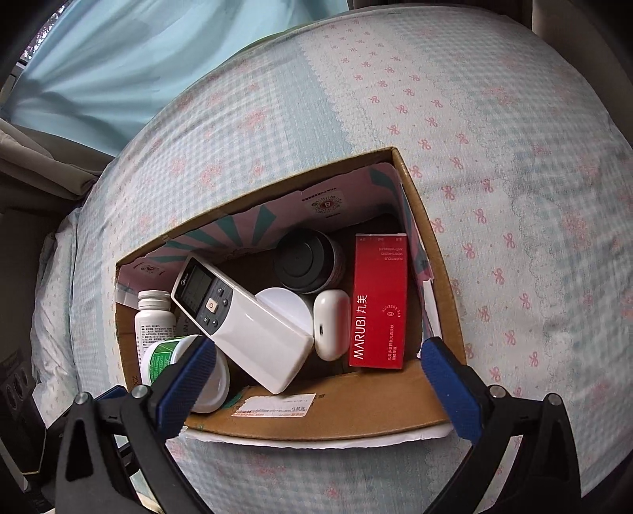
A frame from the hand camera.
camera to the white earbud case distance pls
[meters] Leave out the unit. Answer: 0.180
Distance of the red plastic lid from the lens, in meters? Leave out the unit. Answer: red plastic lid not visible
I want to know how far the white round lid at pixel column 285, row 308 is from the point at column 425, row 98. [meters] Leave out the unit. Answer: 0.293
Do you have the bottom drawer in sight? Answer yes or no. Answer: no
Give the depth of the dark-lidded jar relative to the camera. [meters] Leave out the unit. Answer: 0.193
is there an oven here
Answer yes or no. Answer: no
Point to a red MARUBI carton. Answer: column 379, row 300
